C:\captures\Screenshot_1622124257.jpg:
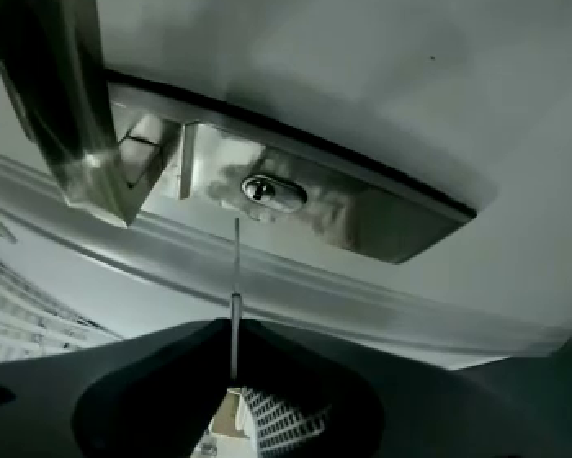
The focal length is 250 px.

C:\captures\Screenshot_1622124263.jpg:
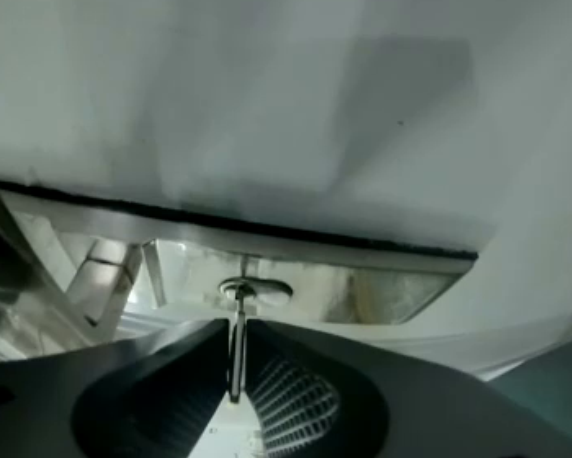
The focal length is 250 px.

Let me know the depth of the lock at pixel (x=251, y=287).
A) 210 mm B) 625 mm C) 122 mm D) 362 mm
C

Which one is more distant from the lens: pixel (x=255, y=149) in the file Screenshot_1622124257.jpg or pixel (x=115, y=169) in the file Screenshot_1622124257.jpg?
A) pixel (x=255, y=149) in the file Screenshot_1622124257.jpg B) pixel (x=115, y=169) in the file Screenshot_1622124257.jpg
A

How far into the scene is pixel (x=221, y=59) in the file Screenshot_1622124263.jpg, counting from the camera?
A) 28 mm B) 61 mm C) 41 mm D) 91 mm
B

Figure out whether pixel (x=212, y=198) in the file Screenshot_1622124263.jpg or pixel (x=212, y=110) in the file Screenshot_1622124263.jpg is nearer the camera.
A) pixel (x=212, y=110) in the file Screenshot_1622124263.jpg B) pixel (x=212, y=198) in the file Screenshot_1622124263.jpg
A

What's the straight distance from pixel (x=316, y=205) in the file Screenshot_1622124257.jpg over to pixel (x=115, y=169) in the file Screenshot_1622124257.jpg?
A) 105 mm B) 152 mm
A

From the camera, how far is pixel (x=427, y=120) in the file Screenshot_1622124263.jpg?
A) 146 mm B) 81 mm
B

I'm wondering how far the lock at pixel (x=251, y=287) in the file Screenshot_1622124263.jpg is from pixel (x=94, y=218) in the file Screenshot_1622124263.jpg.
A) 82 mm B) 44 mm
A

